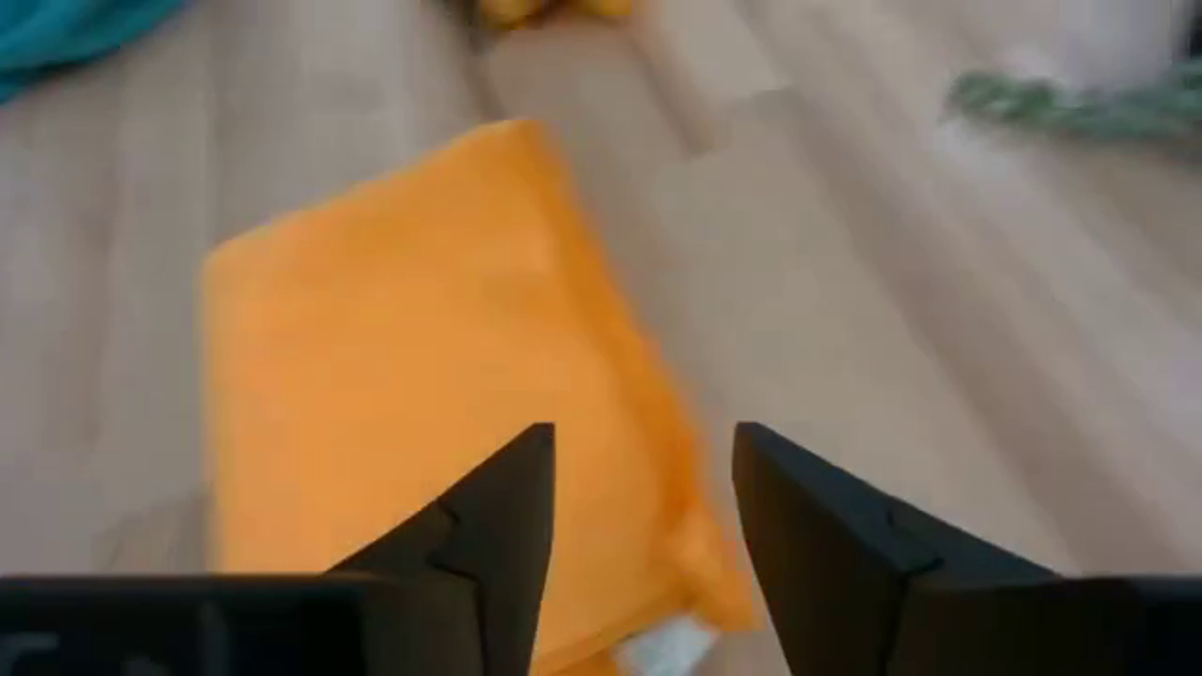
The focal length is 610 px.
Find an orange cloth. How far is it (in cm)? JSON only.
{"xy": [419, 327], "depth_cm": 23.4}
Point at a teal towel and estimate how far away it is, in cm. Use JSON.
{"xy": [57, 30], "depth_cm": 30.7}
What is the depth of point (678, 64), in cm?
30.0
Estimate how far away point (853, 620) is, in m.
0.069
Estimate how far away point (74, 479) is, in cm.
21.3
